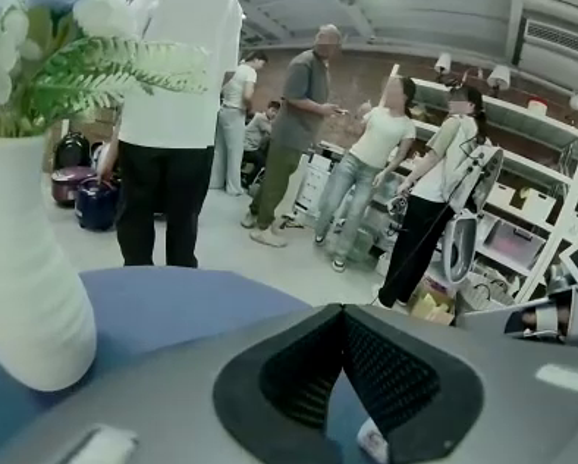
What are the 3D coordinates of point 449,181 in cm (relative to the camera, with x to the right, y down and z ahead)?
(85.1, -25.7, 95.6)

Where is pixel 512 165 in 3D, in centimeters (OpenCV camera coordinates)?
(191.6, -53.3, 124.1)

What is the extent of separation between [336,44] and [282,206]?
1.774m

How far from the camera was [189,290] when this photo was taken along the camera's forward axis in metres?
0.306

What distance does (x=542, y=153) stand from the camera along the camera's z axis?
3.891ft

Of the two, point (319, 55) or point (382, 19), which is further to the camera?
point (382, 19)

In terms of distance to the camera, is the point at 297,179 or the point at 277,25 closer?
the point at 297,179

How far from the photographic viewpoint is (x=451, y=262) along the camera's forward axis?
1.174 metres

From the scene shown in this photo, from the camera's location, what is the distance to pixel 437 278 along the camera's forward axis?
5.408ft

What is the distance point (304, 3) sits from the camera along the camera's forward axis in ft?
7.178

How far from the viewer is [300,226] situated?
90.63 inches

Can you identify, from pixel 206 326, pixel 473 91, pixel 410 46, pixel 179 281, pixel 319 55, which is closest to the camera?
pixel 206 326

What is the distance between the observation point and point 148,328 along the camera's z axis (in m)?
0.230

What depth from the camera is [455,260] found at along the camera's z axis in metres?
1.172

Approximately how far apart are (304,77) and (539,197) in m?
2.053

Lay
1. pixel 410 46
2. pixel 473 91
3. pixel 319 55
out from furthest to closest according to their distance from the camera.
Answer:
pixel 410 46 > pixel 319 55 > pixel 473 91

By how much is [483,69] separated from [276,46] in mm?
3624

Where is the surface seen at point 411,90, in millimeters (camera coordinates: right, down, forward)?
(843, -1012, 1209)

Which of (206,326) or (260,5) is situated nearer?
(206,326)

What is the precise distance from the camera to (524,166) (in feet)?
3.613

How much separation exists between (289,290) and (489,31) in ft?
10.435

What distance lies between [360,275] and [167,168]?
60.46 inches

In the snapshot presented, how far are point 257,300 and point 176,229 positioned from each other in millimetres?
768
